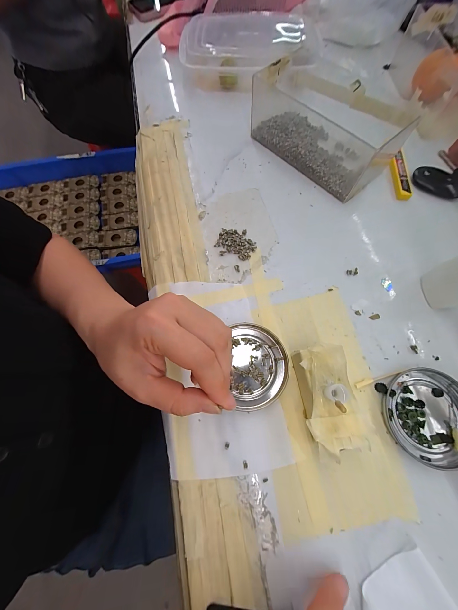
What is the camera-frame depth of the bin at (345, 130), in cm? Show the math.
Edges: (255, 73), (386, 166)
Real size parallel to the image plane ≈ 20.8 cm
Apparent size = √((386 − 255)² + (166 − 73)²) = 161 px
Focal length ≈ 230 px
Distance from the camera = focal length × real size / apparent size = 230 × 20.8 / 161 = 29.7 cm
